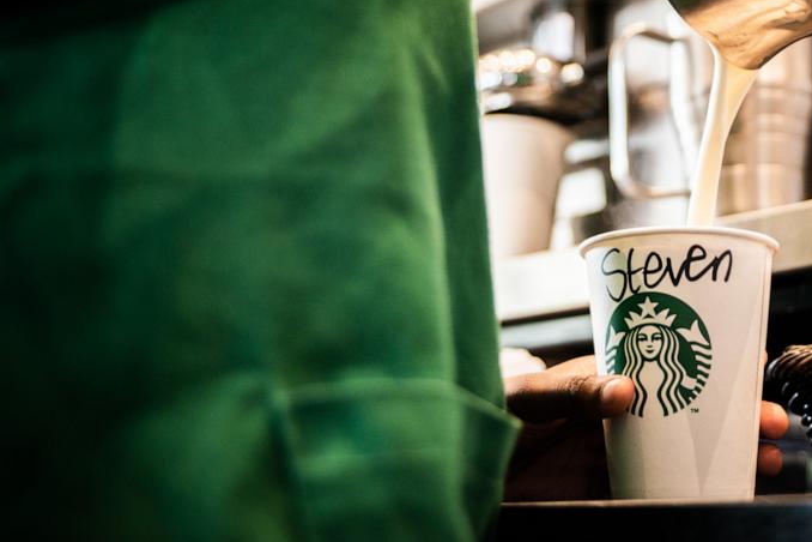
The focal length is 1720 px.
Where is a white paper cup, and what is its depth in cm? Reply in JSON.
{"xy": [682, 355], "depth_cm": 75.2}
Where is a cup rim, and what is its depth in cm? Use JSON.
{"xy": [678, 230], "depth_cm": 75.3}
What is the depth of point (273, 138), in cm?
61.6
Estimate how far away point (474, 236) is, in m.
0.667
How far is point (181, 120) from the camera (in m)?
0.612
